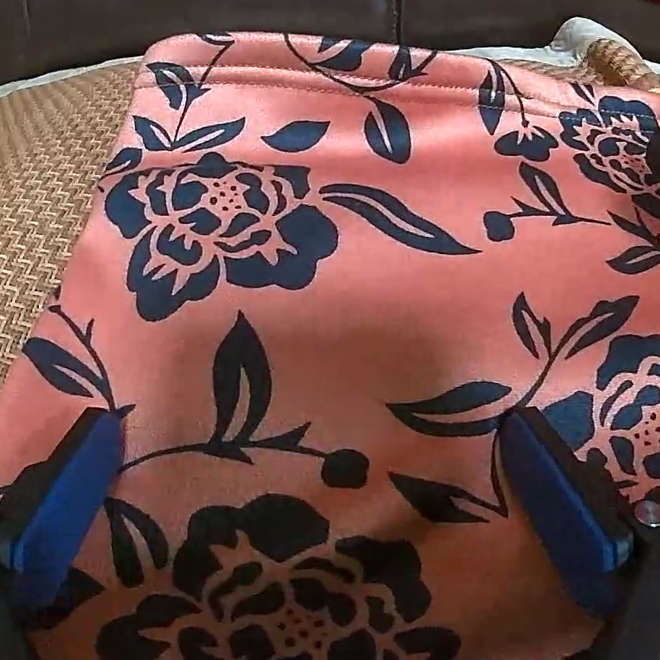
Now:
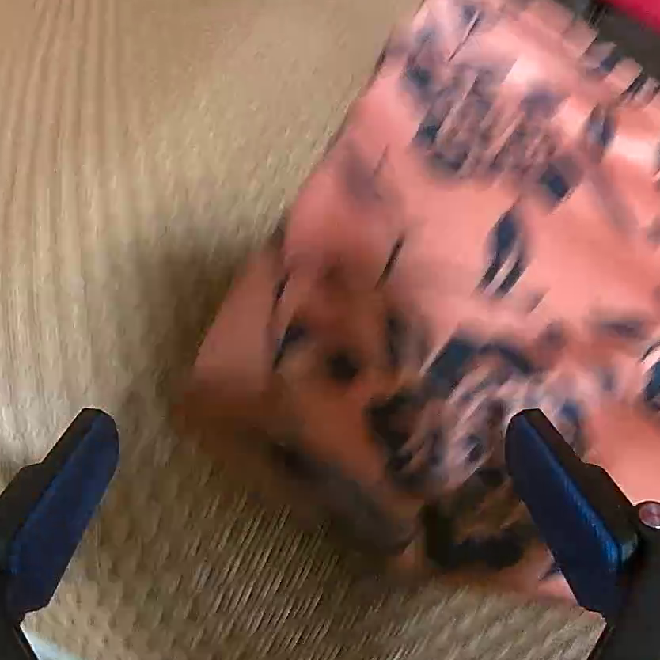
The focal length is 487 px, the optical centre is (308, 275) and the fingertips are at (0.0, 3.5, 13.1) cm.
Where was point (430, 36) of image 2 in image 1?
[146, 131]
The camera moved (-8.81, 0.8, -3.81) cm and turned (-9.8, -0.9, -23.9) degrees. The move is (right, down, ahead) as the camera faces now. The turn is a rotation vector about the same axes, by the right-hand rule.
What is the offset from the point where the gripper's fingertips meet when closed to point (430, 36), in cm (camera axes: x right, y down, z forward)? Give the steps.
Match in image 1: (146, 131)
Lens distortion: too large to triangulate
Estimated depth ≈ 21.2 cm
Right of the camera ≈ 6.0 cm
Down from the camera ≈ -11.7 cm
Offset = (right, down, depth) − fingertips = (6.0, -11.7, 21.2) − (0.0, 3.5, 13.1) = (6.0, -15.2, 8.1) cm
Between the fingers? no
